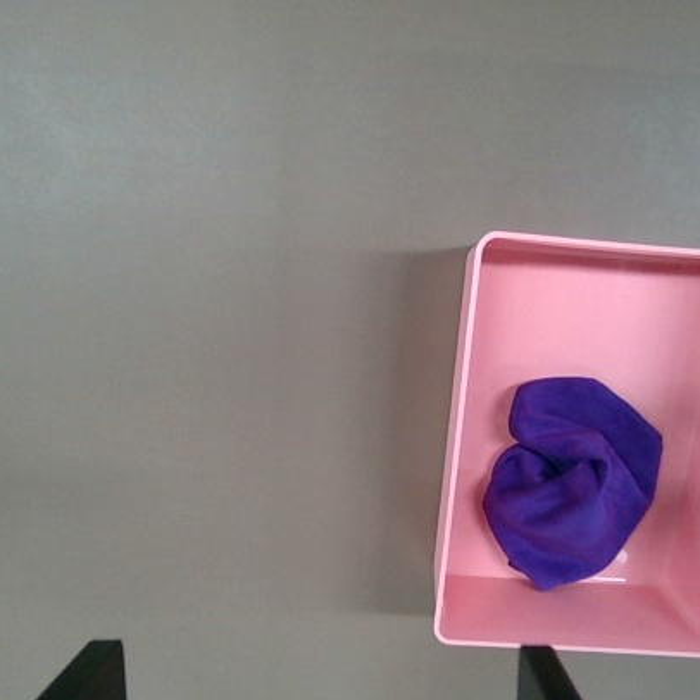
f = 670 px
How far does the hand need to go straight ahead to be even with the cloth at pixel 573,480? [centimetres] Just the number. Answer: 38.6
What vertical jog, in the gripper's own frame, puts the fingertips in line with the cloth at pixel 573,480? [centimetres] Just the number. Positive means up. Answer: -3.8
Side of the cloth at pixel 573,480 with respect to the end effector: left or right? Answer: right
